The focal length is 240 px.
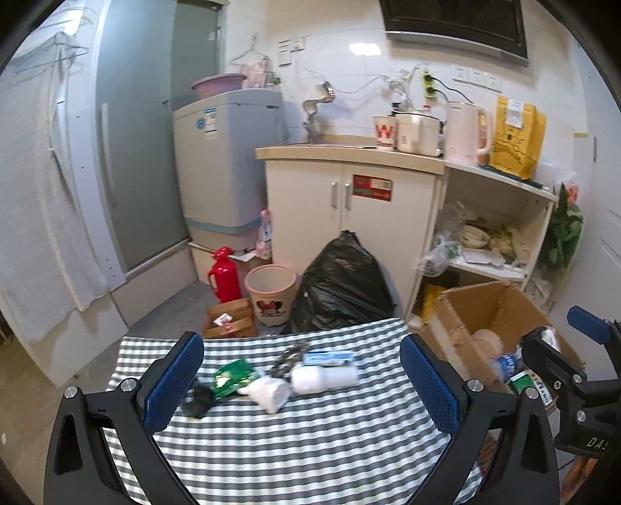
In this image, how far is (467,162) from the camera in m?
0.629

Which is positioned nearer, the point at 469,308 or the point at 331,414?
the point at 331,414

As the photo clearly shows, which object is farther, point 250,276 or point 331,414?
point 250,276

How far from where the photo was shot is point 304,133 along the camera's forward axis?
1199mm

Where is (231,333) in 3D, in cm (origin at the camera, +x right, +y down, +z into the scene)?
(-24.8, 23.4, 80.1)

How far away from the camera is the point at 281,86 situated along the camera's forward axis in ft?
3.637

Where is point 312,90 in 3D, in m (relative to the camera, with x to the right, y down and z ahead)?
(0.055, -0.854, 0.934)

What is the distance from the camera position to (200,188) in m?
1.063

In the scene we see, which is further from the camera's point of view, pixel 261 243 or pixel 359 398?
pixel 261 243

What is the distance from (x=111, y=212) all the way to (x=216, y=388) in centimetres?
108.7

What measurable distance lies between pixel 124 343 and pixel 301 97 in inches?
53.82

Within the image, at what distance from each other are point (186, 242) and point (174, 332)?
21.65 inches

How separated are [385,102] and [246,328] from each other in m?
1.188

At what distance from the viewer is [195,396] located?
27.9 centimetres

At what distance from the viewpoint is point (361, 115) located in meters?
1.009

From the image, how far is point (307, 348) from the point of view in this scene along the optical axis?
39.6 cm

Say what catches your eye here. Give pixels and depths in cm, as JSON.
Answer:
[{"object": "checked tablecloth", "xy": [310, 446], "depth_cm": 24.7}, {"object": "green packet", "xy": [232, 377], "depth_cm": 31.4}, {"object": "blue-and-white tube", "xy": [328, 357], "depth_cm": 33.1}, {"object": "white bottle", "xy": [324, 379], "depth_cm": 31.3}, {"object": "white wad", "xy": [269, 392], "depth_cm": 28.6}]

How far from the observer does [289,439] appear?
0.257 meters
